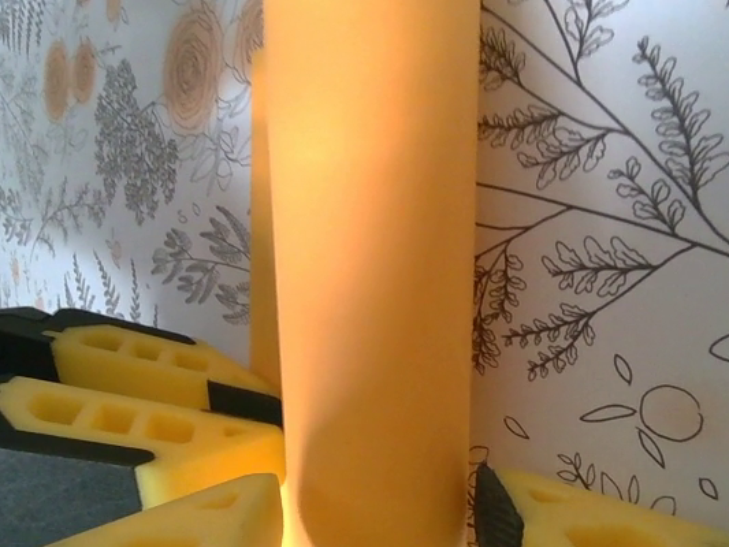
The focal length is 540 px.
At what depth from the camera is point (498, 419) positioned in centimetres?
10.3

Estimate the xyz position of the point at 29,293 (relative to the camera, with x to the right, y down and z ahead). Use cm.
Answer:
(-21.1, 1.3, 33.7)

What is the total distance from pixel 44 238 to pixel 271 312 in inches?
8.79

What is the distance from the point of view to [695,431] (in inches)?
3.10

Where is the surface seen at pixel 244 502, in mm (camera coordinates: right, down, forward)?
(-18, 33, 77)

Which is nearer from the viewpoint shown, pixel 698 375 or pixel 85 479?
pixel 698 375

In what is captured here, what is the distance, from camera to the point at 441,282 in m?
0.087

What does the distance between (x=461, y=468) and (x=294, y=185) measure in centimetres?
5.9

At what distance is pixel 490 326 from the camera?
0.341 feet

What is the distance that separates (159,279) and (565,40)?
0.166 meters

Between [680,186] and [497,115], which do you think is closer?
[680,186]

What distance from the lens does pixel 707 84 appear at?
0.077 metres

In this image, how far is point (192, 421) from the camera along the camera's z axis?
12.1 centimetres

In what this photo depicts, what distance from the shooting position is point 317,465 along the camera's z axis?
3.68 inches

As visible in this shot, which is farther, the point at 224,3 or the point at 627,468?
the point at 224,3

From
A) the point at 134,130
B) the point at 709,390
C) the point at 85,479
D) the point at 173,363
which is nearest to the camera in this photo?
the point at 709,390

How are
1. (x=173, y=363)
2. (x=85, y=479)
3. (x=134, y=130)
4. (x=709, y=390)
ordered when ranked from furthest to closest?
1. (x=134, y=130)
2. (x=173, y=363)
3. (x=85, y=479)
4. (x=709, y=390)

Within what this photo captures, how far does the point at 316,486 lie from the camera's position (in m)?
0.094

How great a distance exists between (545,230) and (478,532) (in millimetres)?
55

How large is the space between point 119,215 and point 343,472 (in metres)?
0.183

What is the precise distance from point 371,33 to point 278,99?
0.83 inches

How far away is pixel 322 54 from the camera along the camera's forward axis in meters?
0.085

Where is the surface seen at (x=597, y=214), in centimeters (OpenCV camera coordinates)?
(3.9, -1.0, 8.9)
